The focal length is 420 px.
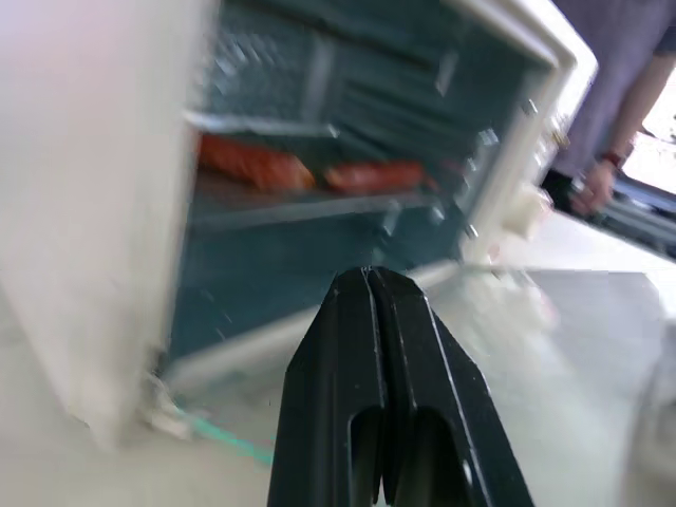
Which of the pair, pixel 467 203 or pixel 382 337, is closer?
pixel 382 337

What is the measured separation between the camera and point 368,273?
8.8cm

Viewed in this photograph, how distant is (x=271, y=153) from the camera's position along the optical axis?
0.921 ft

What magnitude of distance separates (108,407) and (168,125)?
112 mm

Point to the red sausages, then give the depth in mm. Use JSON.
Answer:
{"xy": [359, 177], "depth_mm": 339}

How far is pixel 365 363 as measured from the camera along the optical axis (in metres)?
0.06

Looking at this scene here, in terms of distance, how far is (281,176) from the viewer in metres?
0.27

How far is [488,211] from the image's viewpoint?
0.35m

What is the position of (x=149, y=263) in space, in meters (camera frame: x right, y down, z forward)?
(-0.057, 0.003, 0.126)

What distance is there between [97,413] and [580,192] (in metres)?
0.98

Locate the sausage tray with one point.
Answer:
(307, 194)

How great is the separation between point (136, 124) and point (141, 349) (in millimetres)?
76

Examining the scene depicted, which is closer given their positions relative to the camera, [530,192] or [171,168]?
[171,168]

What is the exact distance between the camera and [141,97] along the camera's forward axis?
0.11 metres

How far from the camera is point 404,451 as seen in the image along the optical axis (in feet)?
0.20

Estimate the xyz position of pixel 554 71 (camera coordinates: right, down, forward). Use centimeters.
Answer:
(15.4, -13.2, 29.5)

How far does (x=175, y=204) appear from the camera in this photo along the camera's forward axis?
11.8 centimetres

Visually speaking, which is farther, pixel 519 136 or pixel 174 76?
pixel 519 136
